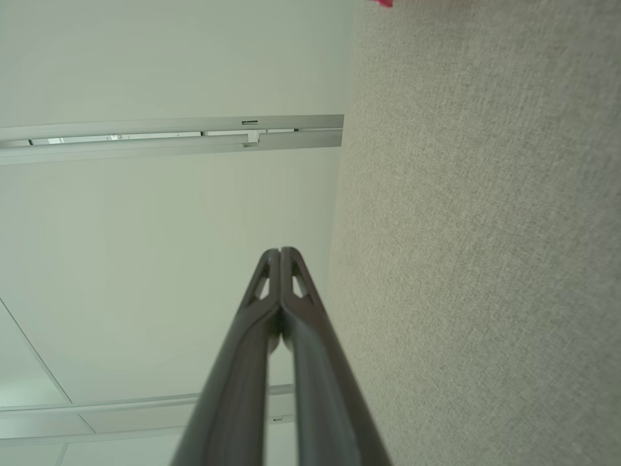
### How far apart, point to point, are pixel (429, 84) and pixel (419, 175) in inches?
around 2.5 inches

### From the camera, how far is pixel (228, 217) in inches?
around 27.3 inches

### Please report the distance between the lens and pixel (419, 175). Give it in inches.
around 9.8 inches

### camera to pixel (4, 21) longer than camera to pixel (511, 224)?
yes

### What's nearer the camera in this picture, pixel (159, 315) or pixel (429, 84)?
pixel (429, 84)

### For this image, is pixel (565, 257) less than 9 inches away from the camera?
yes

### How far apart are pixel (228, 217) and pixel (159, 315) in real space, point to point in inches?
around 13.2 inches

